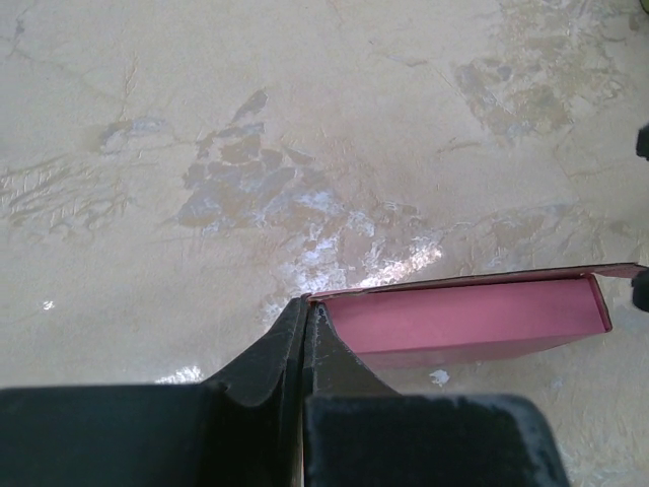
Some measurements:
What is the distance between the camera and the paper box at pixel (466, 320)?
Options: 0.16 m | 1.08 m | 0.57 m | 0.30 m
0.16 m
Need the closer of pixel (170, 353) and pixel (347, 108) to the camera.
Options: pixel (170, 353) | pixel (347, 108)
pixel (170, 353)
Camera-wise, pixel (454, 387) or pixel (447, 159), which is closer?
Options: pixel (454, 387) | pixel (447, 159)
pixel (454, 387)
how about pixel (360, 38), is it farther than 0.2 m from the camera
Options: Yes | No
Yes
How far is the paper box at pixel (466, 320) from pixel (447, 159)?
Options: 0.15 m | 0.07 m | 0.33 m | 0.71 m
0.15 m
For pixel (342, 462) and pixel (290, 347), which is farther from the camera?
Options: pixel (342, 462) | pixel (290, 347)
pixel (290, 347)
